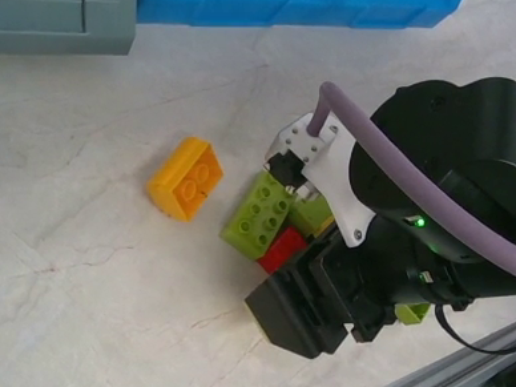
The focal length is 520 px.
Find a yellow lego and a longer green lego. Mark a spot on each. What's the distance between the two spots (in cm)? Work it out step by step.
Yellow lego: at (184, 182), depth ≈ 34.0 cm
Longer green lego: at (253, 229), depth ≈ 37.0 cm
Gap in the image plane ≈ 5.2 cm
Depth gap = 37.0 − 34.0 = 3.0 cm
Straight-line distance = √(gap in the image plane² + depth gap²) = √(5.2² + 3.0²) = 6.0 cm
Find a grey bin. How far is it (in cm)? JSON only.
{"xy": [81, 11], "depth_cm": 30.1}
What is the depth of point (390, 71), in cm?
50.4
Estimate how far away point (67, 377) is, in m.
0.307
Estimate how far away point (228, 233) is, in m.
0.363
